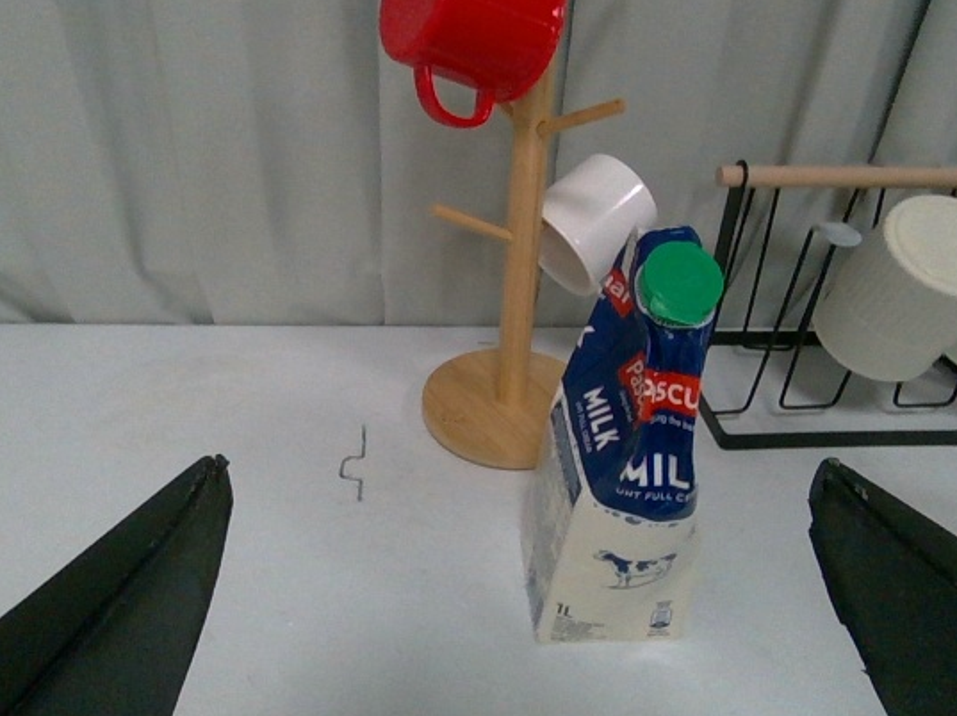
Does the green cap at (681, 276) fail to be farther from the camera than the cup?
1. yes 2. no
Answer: 1
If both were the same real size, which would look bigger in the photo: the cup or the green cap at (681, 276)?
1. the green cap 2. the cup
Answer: 1
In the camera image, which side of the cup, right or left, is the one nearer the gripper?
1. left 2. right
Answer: 1
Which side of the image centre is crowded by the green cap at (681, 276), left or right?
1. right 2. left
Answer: 1
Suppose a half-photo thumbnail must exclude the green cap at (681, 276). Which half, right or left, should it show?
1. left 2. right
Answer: 1
